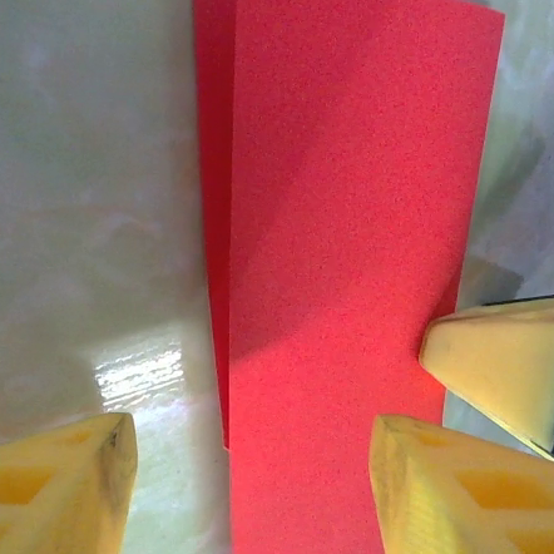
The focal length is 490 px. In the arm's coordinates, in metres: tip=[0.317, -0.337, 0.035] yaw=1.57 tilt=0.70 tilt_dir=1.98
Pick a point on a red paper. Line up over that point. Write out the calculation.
Red paper: pixel (362, 93)
Where the gripper would land: (199, 368)
Error right in the picture ≈ 0.045 m
Error up in the picture ≈ 0.061 m
Picture right, in the arm's axes = (cos(yaw), sin(yaw)) = (cos(1.57), sin(1.57)) = (0.001, 1.000)
Picture up, in the arm's axes = (-sin(yaw), cos(yaw)) = (-1.000, 0.001)
Move = error right × picture right + error up × picture up = 0.045 × (0.001, 1.000) + 0.061 × (-1.000, 0.001) = (-0.061, 0.045) m
Goal = tip + move = (0.317, -0.337) + (-0.061, 0.045) = (0.256, -0.292) m
Length of the move = √((-0.061)² + 0.045²) = 0.076 m
Lined up before the move (within 0.02 m)? 0.076 ≥ 0.02, so no
